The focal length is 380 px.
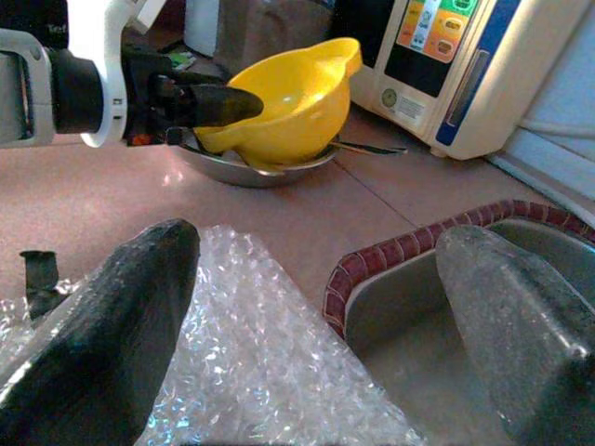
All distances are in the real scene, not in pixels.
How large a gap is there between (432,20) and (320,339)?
0.33 meters

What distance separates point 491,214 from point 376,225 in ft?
0.44

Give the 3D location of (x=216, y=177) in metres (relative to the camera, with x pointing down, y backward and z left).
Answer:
(-0.030, -0.283, 0.060)

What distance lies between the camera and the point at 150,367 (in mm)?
69

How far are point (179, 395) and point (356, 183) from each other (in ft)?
0.79

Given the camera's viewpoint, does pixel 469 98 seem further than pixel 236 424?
Yes

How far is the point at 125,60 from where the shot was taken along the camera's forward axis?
0.21 m

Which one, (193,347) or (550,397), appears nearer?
(550,397)

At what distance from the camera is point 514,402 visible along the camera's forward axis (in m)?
0.07

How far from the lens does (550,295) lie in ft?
0.21

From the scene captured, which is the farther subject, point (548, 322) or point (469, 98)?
point (469, 98)

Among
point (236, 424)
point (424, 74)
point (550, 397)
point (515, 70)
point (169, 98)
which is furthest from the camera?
point (424, 74)

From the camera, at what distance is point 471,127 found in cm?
34.7

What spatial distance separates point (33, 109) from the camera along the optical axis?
190 mm

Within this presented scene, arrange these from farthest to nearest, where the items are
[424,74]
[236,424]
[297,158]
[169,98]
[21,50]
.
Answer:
[424,74]
[297,158]
[169,98]
[21,50]
[236,424]

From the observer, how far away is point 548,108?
0.43 meters

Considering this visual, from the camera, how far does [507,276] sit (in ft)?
0.23

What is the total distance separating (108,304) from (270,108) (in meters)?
0.28

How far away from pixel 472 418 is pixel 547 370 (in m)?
0.34

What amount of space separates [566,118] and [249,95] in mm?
364

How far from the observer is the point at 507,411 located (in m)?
0.07

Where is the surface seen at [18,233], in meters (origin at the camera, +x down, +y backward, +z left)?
(0.009, -0.209, 0.155)

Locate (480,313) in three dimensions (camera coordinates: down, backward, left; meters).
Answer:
(0.020, -0.079, -0.039)
